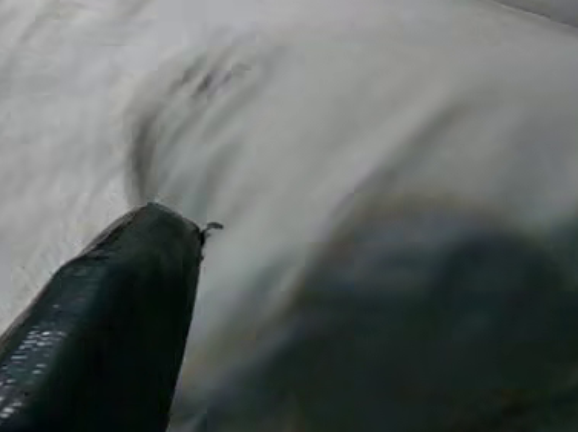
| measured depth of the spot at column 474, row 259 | 0.250 m |
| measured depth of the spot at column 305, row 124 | 0.296 m |
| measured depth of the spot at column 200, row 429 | 0.217 m |
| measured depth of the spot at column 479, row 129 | 0.293 m |
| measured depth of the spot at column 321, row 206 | 0.250 m |
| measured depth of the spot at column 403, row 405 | 0.256 m |
